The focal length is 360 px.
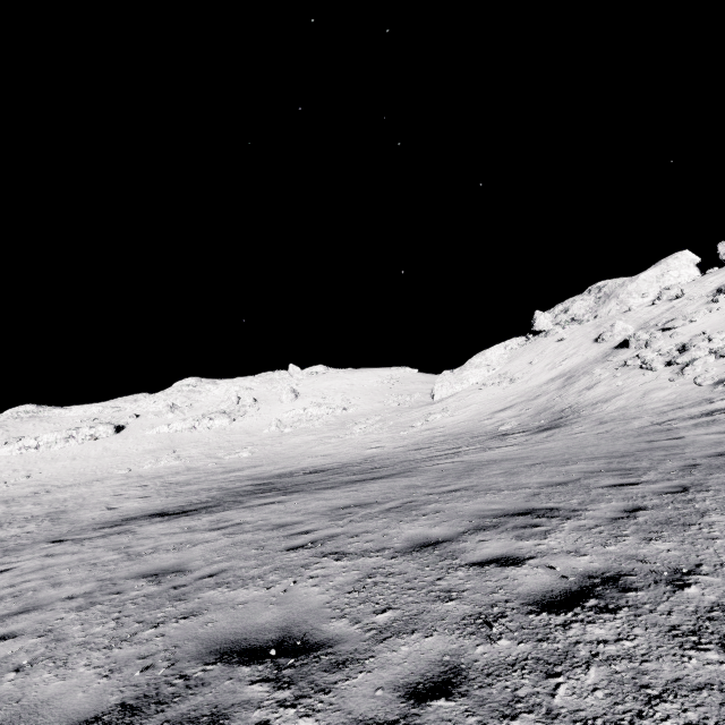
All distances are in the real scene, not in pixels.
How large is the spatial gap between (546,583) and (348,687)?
1.92 metres

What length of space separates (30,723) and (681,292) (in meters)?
48.1

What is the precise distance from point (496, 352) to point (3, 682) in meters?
54.6

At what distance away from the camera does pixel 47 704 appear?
2.63 meters

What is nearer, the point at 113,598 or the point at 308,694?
the point at 308,694

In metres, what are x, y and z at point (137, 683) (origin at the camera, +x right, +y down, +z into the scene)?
(-1.67, 2.39, 2.70)

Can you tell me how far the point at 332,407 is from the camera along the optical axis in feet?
166

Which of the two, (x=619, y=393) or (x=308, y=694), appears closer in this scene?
(x=308, y=694)

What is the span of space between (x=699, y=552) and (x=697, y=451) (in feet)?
25.8

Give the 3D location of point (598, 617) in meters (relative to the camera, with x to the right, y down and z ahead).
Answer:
(1.65, 1.78, 2.53)

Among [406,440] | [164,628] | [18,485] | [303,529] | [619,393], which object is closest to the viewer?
[164,628]

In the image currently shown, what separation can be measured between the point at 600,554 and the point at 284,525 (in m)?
6.15

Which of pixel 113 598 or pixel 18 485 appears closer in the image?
pixel 113 598

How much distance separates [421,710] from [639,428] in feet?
61.3

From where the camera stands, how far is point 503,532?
4730 millimetres

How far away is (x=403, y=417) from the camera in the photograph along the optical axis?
41688mm

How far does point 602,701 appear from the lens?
5.94ft

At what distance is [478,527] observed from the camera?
16.9 ft

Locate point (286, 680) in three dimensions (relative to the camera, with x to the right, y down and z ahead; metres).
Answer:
(-0.51, 2.13, 2.43)

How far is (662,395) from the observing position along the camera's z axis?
20766mm

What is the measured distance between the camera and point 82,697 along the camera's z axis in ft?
8.68

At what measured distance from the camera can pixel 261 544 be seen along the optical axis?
21.5ft

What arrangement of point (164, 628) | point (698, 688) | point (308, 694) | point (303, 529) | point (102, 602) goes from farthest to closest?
point (303, 529) > point (102, 602) > point (164, 628) > point (308, 694) > point (698, 688)
